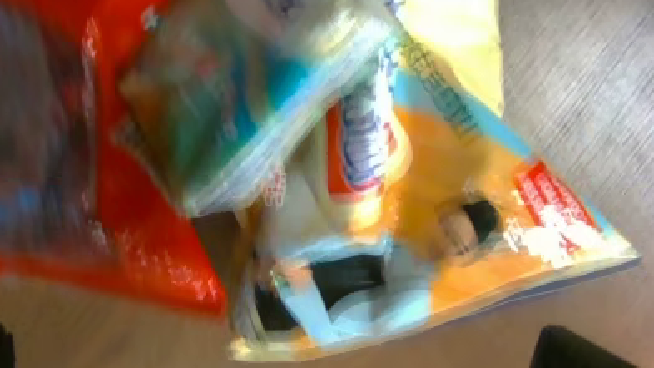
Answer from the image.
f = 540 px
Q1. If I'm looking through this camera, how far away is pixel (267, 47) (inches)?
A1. Approx. 4.4 in

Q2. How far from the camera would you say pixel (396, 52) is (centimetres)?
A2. Approx. 15.1 cm

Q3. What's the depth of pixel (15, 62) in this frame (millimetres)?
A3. Approx. 125 mm

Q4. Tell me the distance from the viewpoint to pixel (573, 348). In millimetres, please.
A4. Approx. 89 mm

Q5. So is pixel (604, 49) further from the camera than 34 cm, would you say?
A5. No

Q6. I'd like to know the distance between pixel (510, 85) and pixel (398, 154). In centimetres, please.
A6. Approx. 7.3 cm

